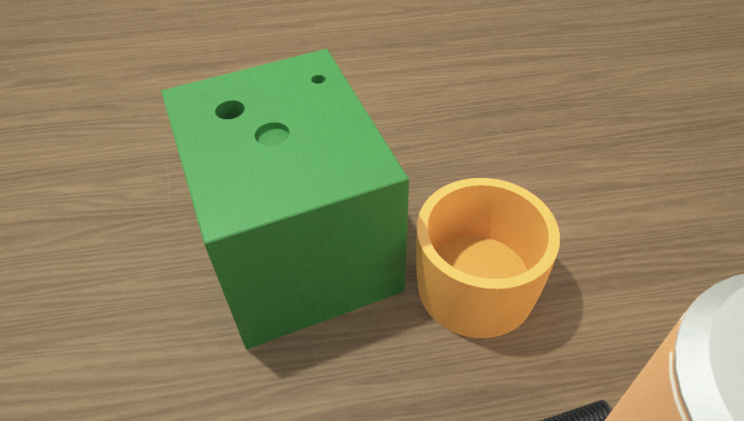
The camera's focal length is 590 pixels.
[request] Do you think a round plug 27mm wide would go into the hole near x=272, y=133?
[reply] no
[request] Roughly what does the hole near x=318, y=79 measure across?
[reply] about 6mm
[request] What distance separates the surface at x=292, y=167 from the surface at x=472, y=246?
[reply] about 102mm
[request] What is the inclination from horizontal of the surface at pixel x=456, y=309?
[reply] about 87°
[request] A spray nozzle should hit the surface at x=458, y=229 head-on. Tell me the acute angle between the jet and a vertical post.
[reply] about 86°
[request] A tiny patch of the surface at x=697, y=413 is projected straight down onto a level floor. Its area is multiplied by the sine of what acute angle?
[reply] about 45°
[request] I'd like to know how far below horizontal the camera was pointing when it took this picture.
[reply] about 50°
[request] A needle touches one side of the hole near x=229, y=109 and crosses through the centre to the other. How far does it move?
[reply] about 12mm
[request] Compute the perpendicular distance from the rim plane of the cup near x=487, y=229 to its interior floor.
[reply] about 34mm
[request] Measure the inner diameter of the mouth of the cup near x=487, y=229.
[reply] about 49mm
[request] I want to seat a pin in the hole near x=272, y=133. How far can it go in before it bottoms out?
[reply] about 3mm
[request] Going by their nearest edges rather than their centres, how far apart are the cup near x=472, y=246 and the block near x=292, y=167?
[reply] about 4mm
